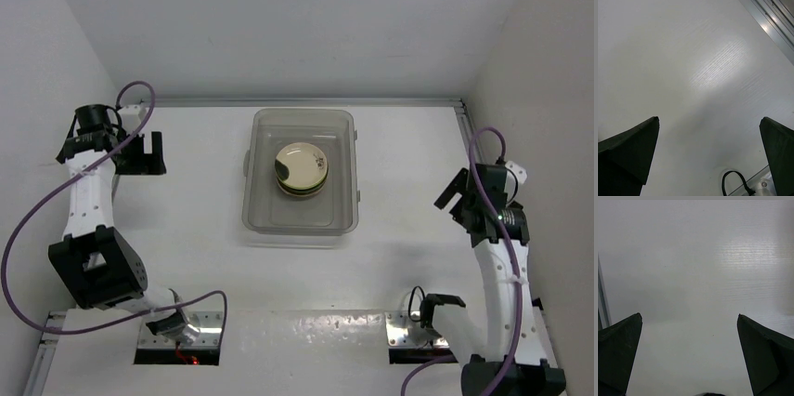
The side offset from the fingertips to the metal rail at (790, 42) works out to one hundred fifty-nine millimetres right.
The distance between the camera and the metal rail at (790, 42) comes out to three hundred thirty millimetres.
